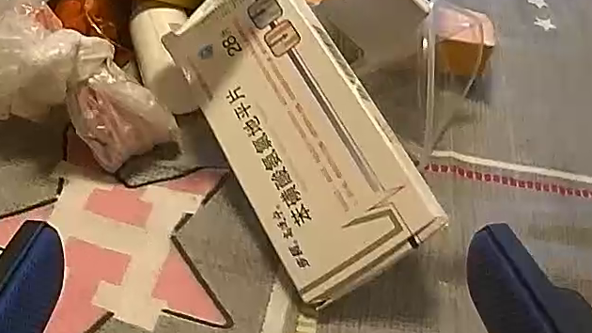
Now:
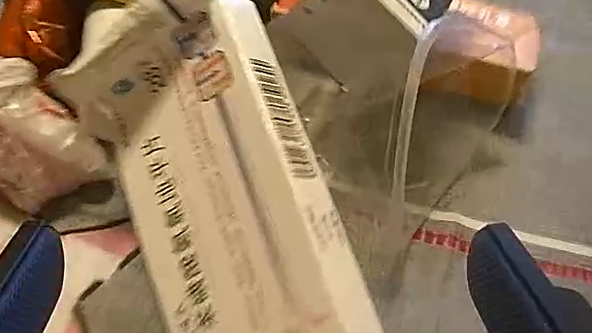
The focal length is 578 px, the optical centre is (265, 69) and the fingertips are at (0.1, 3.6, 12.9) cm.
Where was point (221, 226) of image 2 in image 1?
[306, 142]
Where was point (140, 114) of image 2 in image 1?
[219, 74]
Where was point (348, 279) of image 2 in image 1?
[409, 165]
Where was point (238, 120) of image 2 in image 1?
[309, 66]
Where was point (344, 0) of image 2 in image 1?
out of view
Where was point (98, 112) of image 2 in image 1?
[179, 76]
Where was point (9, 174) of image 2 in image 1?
[101, 132]
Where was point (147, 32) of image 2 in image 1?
[233, 5]
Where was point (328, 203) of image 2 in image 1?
[384, 119]
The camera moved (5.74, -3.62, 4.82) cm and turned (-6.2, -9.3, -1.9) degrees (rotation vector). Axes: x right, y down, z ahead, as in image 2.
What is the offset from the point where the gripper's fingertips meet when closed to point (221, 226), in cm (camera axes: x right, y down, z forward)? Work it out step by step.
Same point in image 1: (306, 142)
Lens distortion: small
Without the rotation = (306, 142) rotated by (6.2, 9.3, 1.9) degrees = (400, 83)
Parallax in x = 400 − 221 = 179 px
Pixels from centre = 400 − 265 = 135 px
Depth = (focal length × move right − pixels from centre × move ahead) ÷ parallax = (578 × 5.74 − 135 × 4.82) ÷ 179 = (3317.72 − 650.7) ÷ 179 = 2667.02 ÷ 179 = 14.9 cm
Right of the camera ≈ -1.1 cm
Down from the camera ≈ 4.2 cm
Offset = (right, down, depth) − fingertips = (-1.1, 4.2, 14.9) − (0.1, 3.6, 12.9) = (-1.2, 0.6, 2.0) cm
Between the fingers? no
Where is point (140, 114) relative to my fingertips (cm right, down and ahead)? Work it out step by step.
Same point in image 1: (219, 74)
Lens distortion: small
Without the rotation = (219, 74) rotated by (6.2, 9.3, 1.9) degrees = (314, 11)
Parallax in x = 314 − 140 = 174 px
Pixels from centre = 314 − 265 = 49 px
Depth = (focal length × move right − pixels from centre × move ahead) ÷ parallax = (578 × 5.74 − 49 × 4.82) ÷ 174 = (3317.72 − 236.18) ÷ 174 = 3081.54 ÷ 174 = 17.7 cm
Right of the camera = (x − centre x) × depth ÷ focal length = (140 − 265) × 17.7 ÷ 578 = -3.8 cm
Down from the camera = (y − centre y) × depth ÷ focal length = (114 − 69) × 17.7 ÷ 578 = 1.4 cm
Offset = (right, down, depth) − fingertips = (-3.8, 1.4, 17.7) − (0.1, 3.6, 12.9) = (-3.9, -2.2, 4.8) cm
Between the fingers? no
